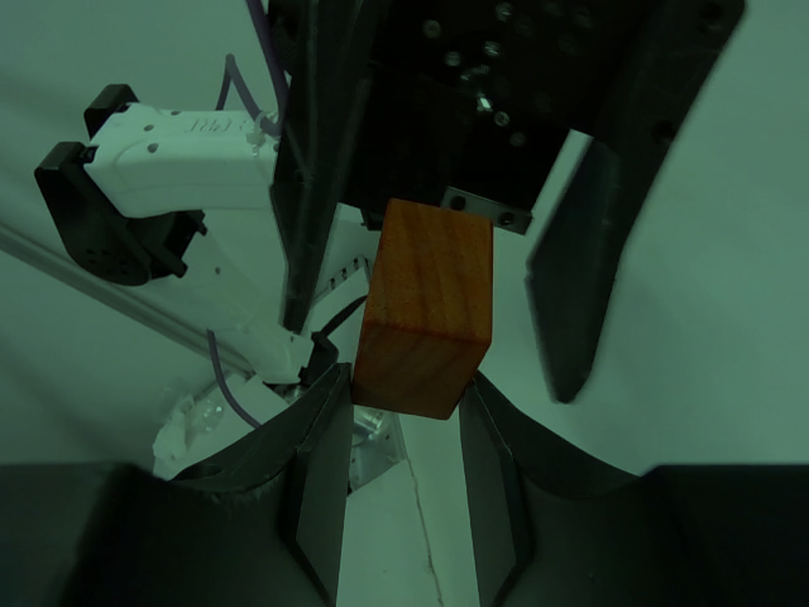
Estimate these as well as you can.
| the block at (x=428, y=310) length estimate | 5.7 cm |
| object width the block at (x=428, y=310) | 3.0 cm |
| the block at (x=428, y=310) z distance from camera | 11.4 cm |
